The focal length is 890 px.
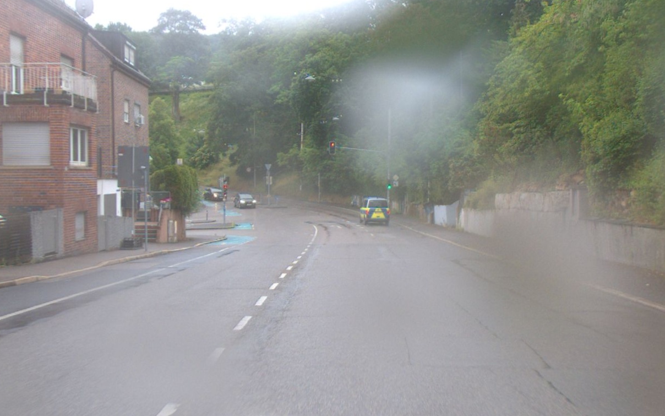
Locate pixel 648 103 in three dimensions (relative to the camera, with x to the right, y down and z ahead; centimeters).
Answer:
(765, -240, 2150)

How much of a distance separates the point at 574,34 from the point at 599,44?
229 centimetres

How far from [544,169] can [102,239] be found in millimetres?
17419

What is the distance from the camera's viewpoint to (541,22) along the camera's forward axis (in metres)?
32.3

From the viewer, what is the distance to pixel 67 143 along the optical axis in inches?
1100

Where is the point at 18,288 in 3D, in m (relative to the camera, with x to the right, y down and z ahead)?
(-6.08, 1.49, 17.28)

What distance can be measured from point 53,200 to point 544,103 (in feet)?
65.3

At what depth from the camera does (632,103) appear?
25.2m

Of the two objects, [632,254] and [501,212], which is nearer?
[632,254]

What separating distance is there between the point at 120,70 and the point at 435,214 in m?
28.9

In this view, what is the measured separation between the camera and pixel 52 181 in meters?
27.6

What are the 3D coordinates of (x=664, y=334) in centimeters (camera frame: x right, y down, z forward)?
(433, 157, 1154)

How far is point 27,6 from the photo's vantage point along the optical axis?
30.0 meters

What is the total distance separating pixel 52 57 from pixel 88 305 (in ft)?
68.6

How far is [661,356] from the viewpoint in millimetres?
9623

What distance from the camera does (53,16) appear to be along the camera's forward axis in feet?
107

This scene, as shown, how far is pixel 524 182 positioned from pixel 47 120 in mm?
21617

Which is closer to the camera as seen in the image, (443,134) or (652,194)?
(652,194)

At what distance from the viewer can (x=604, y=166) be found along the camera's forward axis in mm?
24633

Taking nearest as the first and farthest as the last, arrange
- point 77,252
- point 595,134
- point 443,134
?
point 595,134 < point 77,252 < point 443,134

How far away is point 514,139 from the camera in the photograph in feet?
120

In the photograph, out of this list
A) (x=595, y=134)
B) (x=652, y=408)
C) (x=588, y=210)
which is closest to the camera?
(x=652, y=408)

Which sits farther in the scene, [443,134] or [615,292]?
[443,134]
